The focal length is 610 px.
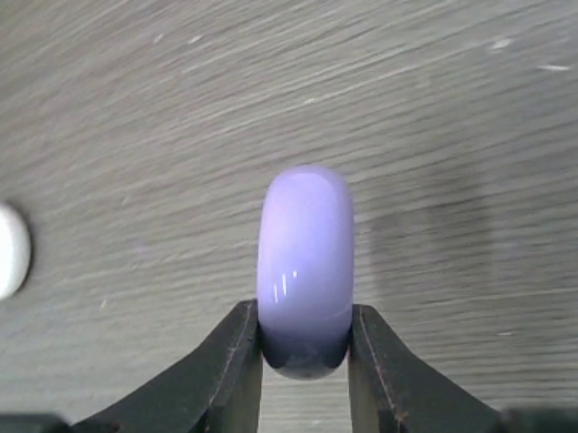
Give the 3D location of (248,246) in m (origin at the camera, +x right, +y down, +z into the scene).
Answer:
(-0.015, 0.012, 0.229)

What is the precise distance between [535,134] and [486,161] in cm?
1.6

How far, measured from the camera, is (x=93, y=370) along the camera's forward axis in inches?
10.90

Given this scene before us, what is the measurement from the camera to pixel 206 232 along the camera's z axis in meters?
0.242

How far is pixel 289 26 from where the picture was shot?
22.4cm

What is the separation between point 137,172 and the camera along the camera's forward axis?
26.7 centimetres

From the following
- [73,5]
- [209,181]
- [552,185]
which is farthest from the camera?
[73,5]

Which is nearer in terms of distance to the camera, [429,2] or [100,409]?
[429,2]

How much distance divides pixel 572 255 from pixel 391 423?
0.369 ft

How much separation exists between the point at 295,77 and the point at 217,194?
0.179 feet

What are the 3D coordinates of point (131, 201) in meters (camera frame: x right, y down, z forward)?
(-0.069, -0.006, 0.268)

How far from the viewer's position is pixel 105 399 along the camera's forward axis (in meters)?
0.271

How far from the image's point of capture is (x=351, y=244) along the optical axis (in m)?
0.127

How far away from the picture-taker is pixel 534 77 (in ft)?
0.568

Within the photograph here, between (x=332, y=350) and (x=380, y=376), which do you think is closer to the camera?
(x=380, y=376)

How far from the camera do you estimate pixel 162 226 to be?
256 mm

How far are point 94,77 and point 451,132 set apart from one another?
0.579 feet

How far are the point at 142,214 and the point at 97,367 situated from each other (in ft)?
0.245

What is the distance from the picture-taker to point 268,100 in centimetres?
22.8

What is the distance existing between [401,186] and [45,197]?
19.1 centimetres

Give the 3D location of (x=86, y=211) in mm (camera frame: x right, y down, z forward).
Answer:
(-94, -2, 285)

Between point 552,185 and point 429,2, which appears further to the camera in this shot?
point 429,2

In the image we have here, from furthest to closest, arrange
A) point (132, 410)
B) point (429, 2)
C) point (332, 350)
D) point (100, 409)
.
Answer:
1. point (100, 409)
2. point (429, 2)
3. point (332, 350)
4. point (132, 410)
